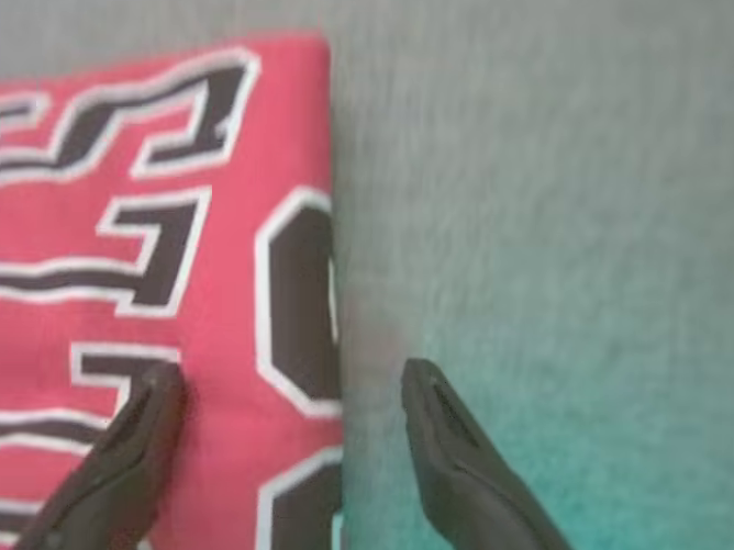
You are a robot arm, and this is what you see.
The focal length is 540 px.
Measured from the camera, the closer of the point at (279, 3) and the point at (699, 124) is the point at (699, 124).
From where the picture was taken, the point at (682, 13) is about 139 millimeters away.
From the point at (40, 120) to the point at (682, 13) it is 157 millimeters.
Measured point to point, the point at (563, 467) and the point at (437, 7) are 113 millimeters apart.
